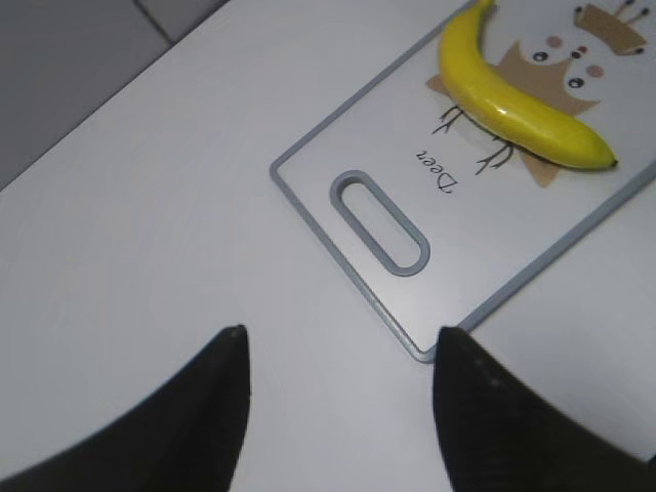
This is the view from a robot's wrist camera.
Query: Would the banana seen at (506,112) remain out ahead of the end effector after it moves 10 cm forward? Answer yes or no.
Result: Yes.
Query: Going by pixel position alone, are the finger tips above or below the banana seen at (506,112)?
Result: Below.
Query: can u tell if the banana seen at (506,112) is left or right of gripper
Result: Right.
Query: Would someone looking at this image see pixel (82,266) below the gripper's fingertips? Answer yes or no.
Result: No.
